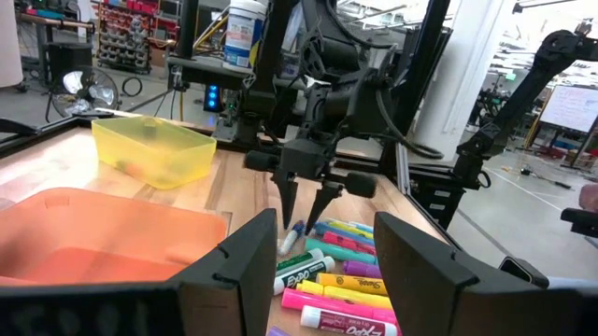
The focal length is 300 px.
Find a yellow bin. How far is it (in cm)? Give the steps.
Location: (163, 153)
Edge pixels: (93, 129), (208, 172)
Size in the image = √((208 − 93)² + (172 − 129)²) = 123 px
Actual size ≈ 20.1 cm
Distance from the camera = focal length × actual size ÷ size in the image = 300 × 20.1 ÷ 123 = 49.0 cm
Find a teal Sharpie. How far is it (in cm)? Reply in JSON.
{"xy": [341, 253], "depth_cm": 39.7}
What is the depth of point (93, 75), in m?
2.865
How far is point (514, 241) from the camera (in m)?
2.559
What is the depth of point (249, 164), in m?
0.438
